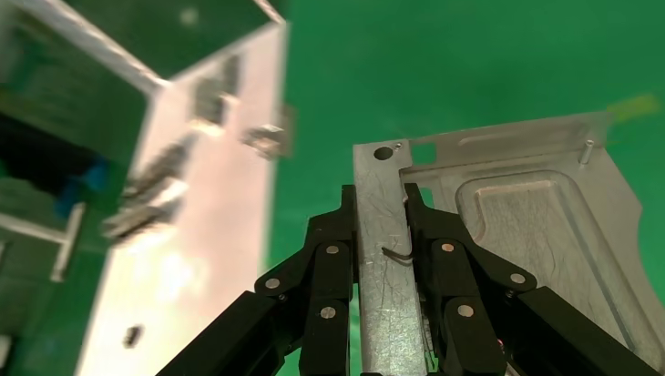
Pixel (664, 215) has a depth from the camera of 10.1in.
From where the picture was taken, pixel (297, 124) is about 18.5in away.
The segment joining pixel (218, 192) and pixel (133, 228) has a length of 7.5in.
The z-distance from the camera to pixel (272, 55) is 31.4in.
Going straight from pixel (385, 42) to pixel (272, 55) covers 15.6in.
